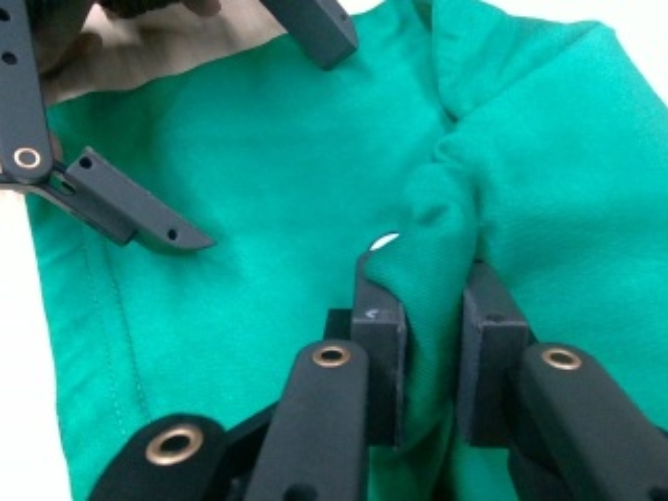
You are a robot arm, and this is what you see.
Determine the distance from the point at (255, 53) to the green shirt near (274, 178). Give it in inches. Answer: 2.6
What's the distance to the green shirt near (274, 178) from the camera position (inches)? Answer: 6.4
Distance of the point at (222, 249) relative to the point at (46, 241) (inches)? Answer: 2.2
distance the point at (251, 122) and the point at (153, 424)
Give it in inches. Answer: 5.3
